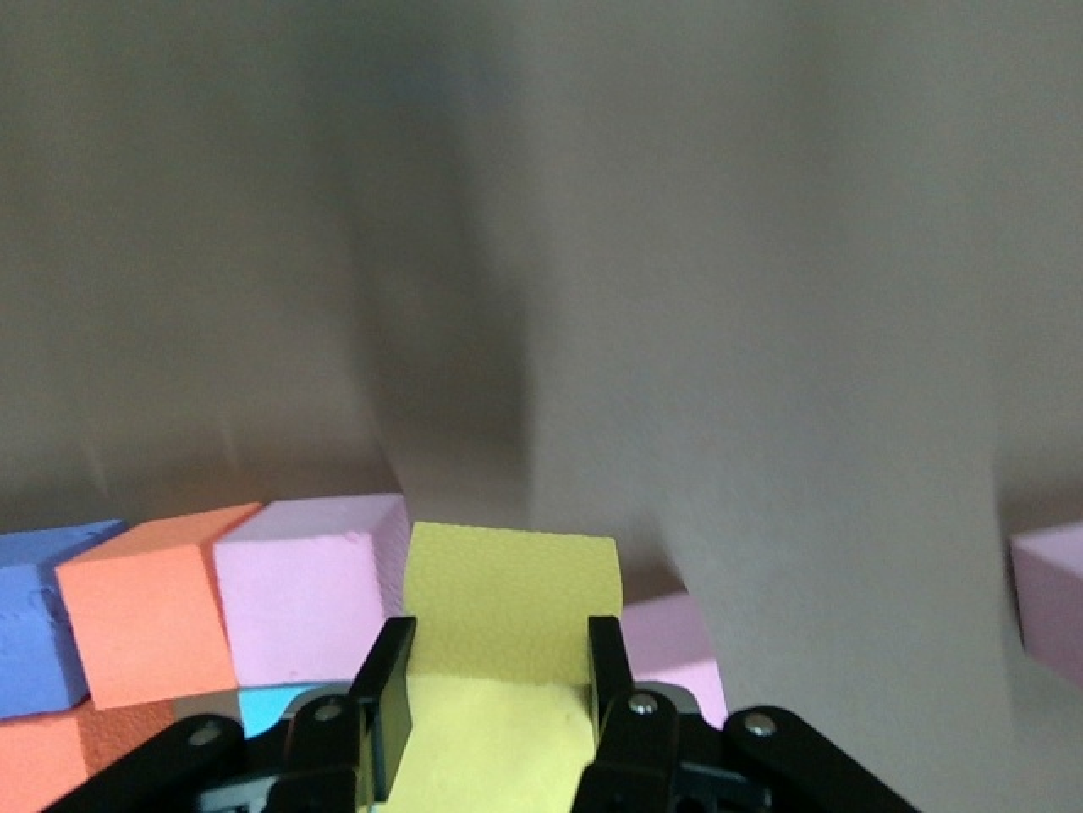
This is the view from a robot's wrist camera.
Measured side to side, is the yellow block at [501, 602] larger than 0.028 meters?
Yes.

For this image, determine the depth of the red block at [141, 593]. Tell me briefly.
Relative to the camera, the red block at [141, 593] sits at a depth of 26 centimeters.

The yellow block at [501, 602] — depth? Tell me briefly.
In camera coordinates, the yellow block at [501, 602] has a depth of 16 centimeters.

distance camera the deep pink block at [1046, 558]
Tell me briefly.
Along the camera's viewing axis, the deep pink block at [1046, 558] is 28 centimeters out.

